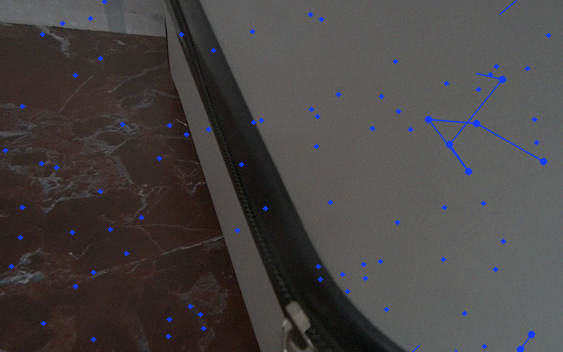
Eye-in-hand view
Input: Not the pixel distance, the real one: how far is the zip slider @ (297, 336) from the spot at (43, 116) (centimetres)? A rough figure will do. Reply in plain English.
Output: Looks like 28 centimeters.
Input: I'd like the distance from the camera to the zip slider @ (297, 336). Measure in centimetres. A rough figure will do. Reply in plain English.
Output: Approximately 8 centimeters.
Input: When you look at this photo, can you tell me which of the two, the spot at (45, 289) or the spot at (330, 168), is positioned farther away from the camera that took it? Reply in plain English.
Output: The spot at (45, 289), I'd say.
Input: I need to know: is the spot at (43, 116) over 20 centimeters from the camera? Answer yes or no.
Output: Yes.
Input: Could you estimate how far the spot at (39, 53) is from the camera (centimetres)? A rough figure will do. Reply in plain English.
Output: 32 centimeters.
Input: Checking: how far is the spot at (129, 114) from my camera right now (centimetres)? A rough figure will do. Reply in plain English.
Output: About 29 centimeters.
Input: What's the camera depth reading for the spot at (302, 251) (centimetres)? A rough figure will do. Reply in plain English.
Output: 8 centimeters or so.
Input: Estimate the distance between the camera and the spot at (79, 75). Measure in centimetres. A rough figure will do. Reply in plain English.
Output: 31 centimeters.
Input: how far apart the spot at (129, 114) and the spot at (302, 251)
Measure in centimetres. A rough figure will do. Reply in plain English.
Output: Estimated: 26 centimeters.
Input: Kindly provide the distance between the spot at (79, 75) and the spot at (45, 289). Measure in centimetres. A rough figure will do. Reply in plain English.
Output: I get 21 centimeters.
